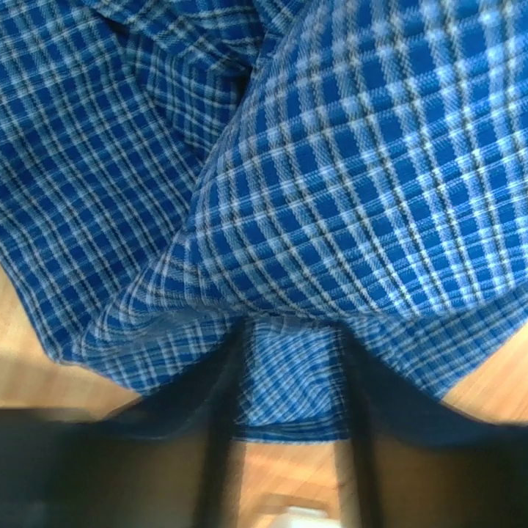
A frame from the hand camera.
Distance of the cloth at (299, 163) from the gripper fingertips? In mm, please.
~69 mm.
